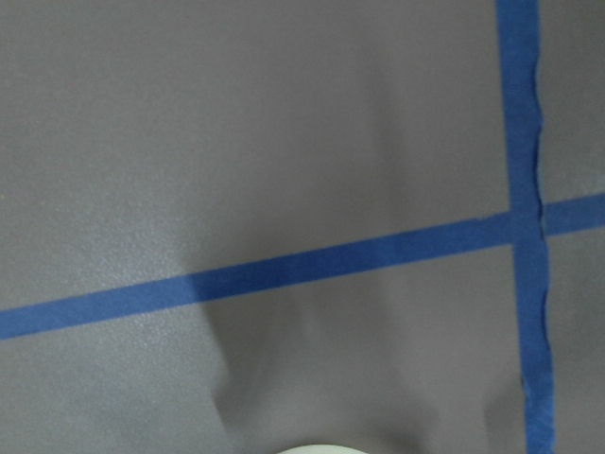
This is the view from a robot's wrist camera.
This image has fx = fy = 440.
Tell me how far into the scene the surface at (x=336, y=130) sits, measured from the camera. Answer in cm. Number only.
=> 12.8
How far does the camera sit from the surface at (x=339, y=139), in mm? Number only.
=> 128
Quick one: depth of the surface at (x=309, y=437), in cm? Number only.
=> 16.8
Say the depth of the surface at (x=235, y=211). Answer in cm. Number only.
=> 13.7
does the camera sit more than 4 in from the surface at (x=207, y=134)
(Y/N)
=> Y.
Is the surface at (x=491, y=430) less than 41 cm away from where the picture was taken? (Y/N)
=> Y.
